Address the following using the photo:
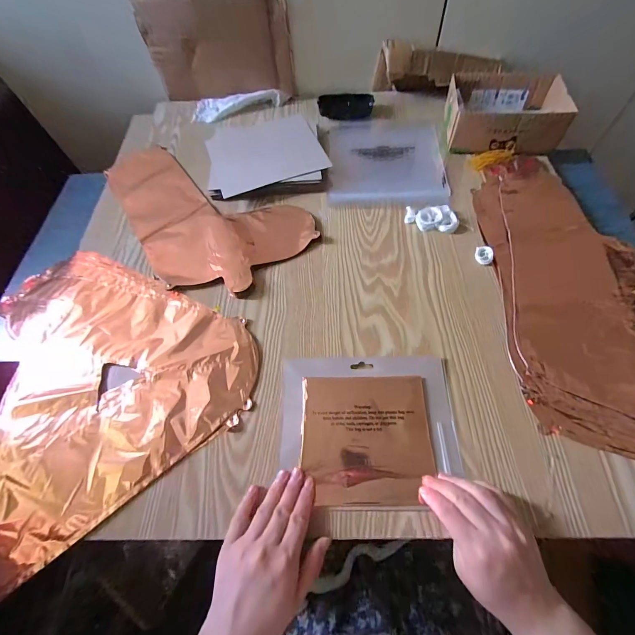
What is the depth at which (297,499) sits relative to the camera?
320mm

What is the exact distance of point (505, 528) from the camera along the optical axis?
266 mm

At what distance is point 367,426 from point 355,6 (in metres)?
0.74

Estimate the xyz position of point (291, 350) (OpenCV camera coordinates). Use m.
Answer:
(-0.033, 0.043, 0.411)

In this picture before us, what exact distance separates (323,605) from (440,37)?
96.1 centimetres

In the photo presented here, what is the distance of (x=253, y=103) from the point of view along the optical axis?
0.69 meters

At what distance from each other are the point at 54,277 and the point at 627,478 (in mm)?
787

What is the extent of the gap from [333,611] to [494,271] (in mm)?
483

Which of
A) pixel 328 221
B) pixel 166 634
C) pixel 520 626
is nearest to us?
pixel 520 626

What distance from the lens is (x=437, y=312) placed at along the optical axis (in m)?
0.42

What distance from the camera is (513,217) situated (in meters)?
0.48

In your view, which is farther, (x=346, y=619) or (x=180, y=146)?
(x=180, y=146)

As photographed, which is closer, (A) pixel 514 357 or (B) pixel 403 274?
(A) pixel 514 357

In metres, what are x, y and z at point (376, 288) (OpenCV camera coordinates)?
(0.084, -0.042, 0.450)

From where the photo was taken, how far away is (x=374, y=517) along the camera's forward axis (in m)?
0.32

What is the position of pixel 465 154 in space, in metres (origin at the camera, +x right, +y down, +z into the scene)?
(0.267, -0.294, 0.566)

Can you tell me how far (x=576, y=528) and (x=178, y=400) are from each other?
17.30 inches

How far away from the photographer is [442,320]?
416mm

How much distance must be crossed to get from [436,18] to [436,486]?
2.607 feet

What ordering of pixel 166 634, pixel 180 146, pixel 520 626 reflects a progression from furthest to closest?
pixel 180 146 > pixel 166 634 > pixel 520 626

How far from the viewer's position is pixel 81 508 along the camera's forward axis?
13.25 inches

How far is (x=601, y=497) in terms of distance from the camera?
1.023 feet
